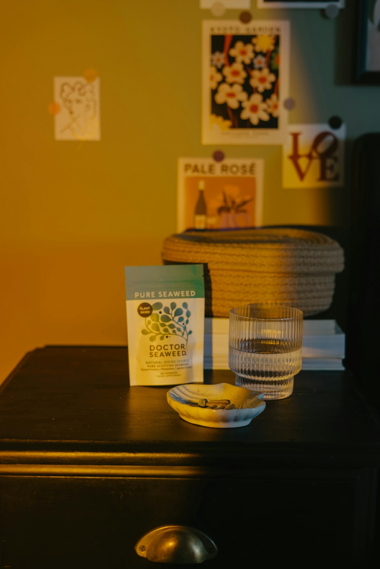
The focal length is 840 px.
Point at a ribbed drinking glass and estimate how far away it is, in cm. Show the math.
Location: (266, 348)
Endpoints: (262, 303), (269, 398)
Size in the image = √((269 - 262)² + (398 - 303)²) = 95 px
True size ≈ 10.7 cm
Distance from the camera = focal length · true size / size in the image = 840 · 10.7 / 95 = 94.6 cm
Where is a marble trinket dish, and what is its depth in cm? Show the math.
Location: (215, 404)
Endpoints: (167, 400), (264, 408)
Size in the image = √((264 - 167)² + (408 - 400)²) = 97 px
True size ≈ 10.3 cm
Distance from the camera = focal length · true size / size in the image = 840 · 10.3 / 97 = 89.2 cm
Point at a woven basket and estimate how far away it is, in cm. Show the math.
Location: (261, 267)
Endpoints: (162, 255), (339, 272)
Size in the image = √((339 - 162)² + (272 - 255)²) = 178 px
True size ≈ 21.9 cm
Distance from the camera = focal length · true size / size in the image = 840 · 21.9 / 178 = 103.3 cm
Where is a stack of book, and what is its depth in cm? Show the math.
Location: (313, 344)
Endpoints: (205, 343), (344, 346)
Size in the image = √((344 - 205)² + (346 - 343)²) = 139 px
True size ≈ 17.0 cm
Distance from the camera = focal length · true size / size in the image = 840 · 17.0 / 139 = 102.7 cm
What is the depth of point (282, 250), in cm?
100.7
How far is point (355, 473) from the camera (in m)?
0.86
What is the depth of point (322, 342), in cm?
102.3
